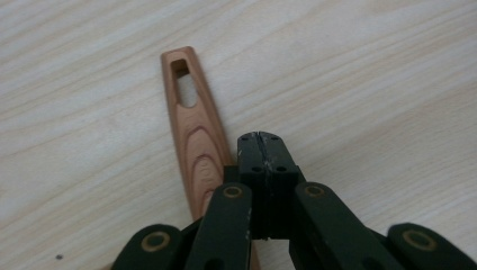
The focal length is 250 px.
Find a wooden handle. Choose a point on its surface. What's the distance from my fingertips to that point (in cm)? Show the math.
Where the fingertips would meet: pixel (259, 151), depth ≈ 11.4 cm
Wooden handle: pixel (194, 135), depth ≈ 11.3 cm
Ahead = object depth - fingertip depth = 11.3 - 11.4 = -0.1 cm
Right of the fingertips ≈ -3.0 cm
Down from the fingertips ≈ -0.7 cm
Total distance = sqrt(ahead^2 + right^2 + down^2) = sqrt((-0.1)^2 + (-3.0)^2 + (-0.7)^2) = 3.1 cm
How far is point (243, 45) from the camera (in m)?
0.122
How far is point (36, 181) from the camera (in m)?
0.120
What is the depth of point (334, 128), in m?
0.123
